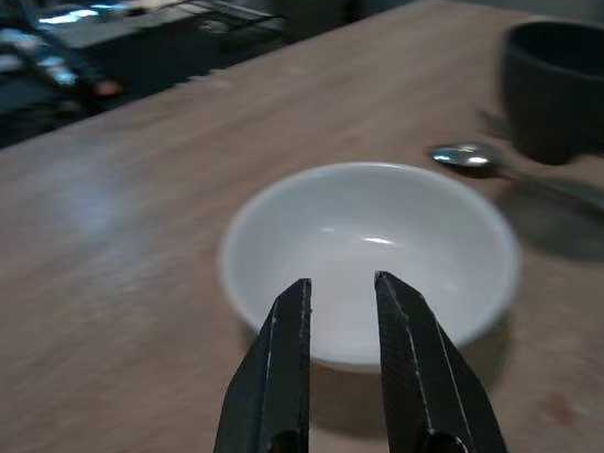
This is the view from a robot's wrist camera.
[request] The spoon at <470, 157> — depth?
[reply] The depth is 36 cm.
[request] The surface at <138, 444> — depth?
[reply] The depth is 22 cm.
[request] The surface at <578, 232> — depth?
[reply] The depth is 30 cm.
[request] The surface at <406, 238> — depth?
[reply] The depth is 29 cm.
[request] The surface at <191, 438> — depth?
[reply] The depth is 22 cm.
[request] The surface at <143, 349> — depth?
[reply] The depth is 26 cm.
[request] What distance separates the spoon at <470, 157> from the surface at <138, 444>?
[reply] Looks like 31 cm.
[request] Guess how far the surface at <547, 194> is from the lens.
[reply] Close to 33 cm.
